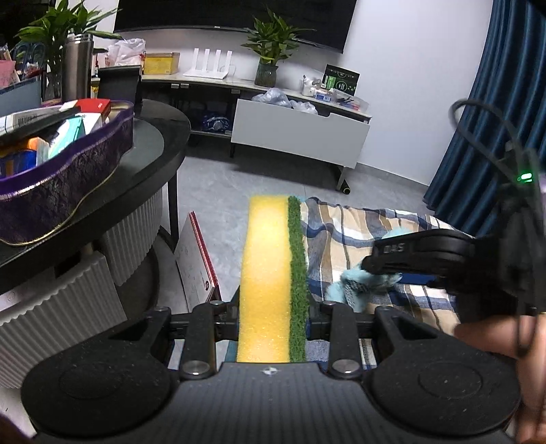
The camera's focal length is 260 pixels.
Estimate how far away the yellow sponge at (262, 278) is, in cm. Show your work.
Real size ≈ 2.1 cm
Endpoints: (241, 278), (290, 279)
Size in pixels = sqrt((290 - 241)^2 + (279 - 278)^2) = 49 px
Depth = focal length * real size / size in pixels = 260 * 2.1 / 49 = 11.1 cm
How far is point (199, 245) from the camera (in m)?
0.555
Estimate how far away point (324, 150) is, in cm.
111.1
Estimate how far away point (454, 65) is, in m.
1.060
